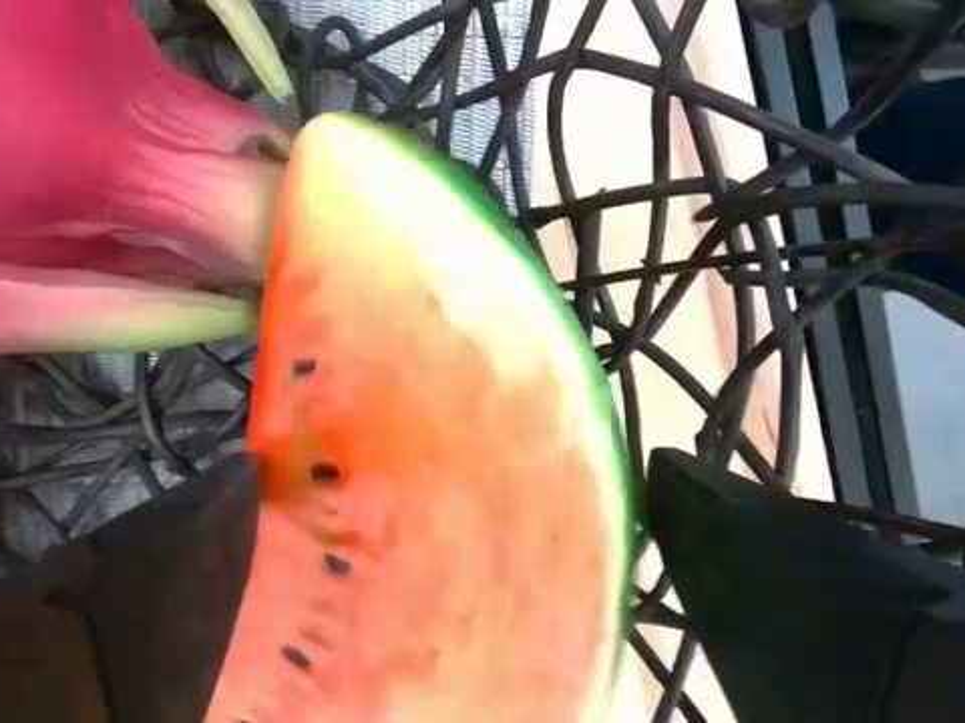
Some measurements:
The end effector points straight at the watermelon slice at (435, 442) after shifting 4 millimeters left and 12 millimeters up.
